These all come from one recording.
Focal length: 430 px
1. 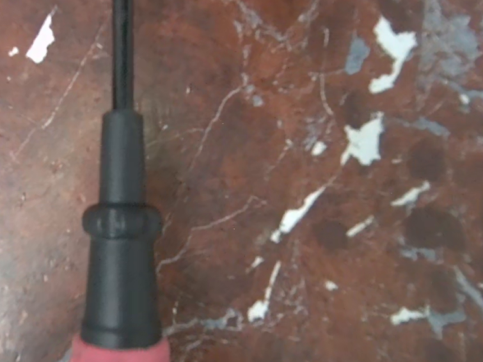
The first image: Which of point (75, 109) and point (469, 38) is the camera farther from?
point (469, 38)
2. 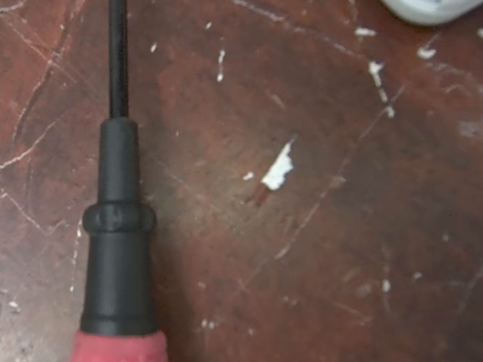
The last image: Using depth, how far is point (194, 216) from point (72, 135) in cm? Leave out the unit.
3.8
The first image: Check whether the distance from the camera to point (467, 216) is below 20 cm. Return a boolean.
True
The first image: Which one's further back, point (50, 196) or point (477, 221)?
point (477, 221)
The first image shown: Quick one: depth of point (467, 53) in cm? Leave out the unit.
12.8
